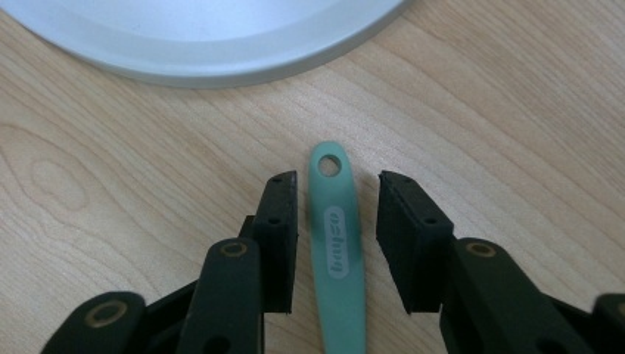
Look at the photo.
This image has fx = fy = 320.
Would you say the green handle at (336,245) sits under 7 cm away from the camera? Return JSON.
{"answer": false}

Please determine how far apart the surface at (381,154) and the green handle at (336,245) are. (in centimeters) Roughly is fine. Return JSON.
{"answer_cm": 4}

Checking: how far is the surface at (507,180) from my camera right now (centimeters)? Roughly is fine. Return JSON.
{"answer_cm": 12}

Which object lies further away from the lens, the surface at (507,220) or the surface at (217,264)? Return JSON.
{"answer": "surface at (507,220)"}

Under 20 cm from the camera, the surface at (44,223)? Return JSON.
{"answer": true}

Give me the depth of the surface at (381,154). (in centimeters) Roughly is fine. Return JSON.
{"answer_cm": 12}

